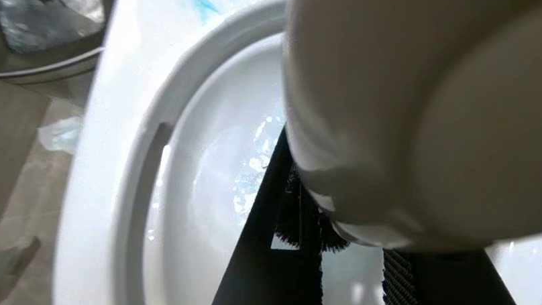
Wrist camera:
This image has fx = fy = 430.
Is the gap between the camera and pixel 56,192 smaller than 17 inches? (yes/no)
No
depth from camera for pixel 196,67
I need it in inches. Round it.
14
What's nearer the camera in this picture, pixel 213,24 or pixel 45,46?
pixel 213,24
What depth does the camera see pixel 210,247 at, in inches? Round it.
17
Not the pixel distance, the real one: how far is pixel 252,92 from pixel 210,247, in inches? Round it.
6
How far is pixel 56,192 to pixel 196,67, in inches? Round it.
21
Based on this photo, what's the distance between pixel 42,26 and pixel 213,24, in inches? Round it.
12
